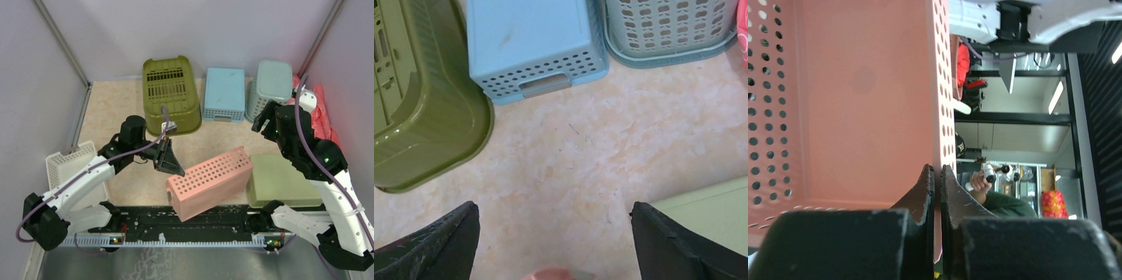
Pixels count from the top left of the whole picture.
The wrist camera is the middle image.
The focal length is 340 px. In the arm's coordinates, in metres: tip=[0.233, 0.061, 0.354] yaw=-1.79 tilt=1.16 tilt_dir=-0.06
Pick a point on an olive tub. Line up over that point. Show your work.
Olive tub: pixel (376, 82)
Spot straight below the gripper: (642, 239)
Offset right in the image ≈ -0.338 m
Offset up in the image ≈ 0.210 m
Image right, in the arm's axes = (cos(yaw), sin(yaw)) = (cos(-1.79), sin(-1.79)) = (-0.217, -0.976)
Image up, in the arm's axes = (-sin(yaw), cos(yaw)) = (0.976, -0.217)
Move = offset right · image right + offset up · image up = -0.338 · (-0.217, -0.976) + 0.210 · (0.976, -0.217) = (0.278, 0.284) m
New position = tip + move = (0.233, 0.061) + (0.278, 0.284) = (0.511, 0.345) m
Distance to move = √(0.278² + 0.284²) = 0.397 m
Already lined up (within 0.02 m)? 0.397 ≥ 0.02, so no
